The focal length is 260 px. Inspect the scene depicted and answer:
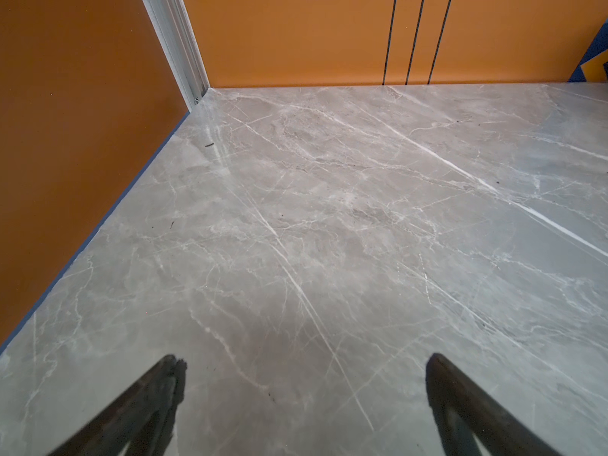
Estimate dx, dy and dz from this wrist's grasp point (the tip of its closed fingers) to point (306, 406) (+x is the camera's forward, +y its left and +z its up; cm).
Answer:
(6.2, -0.3, -5.2)

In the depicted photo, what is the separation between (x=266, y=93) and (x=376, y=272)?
0.34 meters

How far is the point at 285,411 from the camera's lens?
15.6cm

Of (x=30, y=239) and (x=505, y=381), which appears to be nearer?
(x=505, y=381)

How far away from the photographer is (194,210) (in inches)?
10.46

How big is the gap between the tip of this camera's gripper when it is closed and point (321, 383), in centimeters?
8.1

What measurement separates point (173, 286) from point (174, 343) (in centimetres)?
4.5

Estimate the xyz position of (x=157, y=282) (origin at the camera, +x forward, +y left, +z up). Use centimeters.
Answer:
(21.7, 12.4, -4.3)

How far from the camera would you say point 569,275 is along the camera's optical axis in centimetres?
19.1

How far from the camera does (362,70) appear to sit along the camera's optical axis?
16.77 inches

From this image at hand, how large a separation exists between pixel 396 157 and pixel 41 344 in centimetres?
35.5

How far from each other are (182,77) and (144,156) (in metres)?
0.17

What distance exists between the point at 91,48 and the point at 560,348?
0.49 metres

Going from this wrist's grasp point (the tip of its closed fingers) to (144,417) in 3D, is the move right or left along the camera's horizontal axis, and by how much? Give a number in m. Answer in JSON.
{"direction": "left", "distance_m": 0.043}

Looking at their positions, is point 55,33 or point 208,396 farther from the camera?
point 55,33

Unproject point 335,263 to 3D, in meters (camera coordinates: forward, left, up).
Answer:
(0.214, -0.026, -0.027)

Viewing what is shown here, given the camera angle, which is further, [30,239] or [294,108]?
[294,108]

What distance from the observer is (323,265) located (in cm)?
21.4

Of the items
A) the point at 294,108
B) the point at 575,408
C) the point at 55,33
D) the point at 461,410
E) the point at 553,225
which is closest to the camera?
the point at 461,410

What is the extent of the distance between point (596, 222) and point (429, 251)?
14.3cm

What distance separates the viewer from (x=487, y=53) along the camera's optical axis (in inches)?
15.11

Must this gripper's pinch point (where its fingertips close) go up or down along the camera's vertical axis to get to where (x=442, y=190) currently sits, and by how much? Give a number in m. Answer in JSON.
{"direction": "up", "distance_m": 0.084}

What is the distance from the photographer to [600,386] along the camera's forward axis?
0.15 metres

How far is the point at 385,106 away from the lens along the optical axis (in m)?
0.36

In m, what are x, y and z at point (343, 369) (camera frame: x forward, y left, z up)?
(0.167, -0.026, -0.085)

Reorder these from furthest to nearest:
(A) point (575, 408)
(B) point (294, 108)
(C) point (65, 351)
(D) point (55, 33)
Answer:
(B) point (294, 108) > (D) point (55, 33) > (C) point (65, 351) > (A) point (575, 408)

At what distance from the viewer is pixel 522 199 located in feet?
0.78
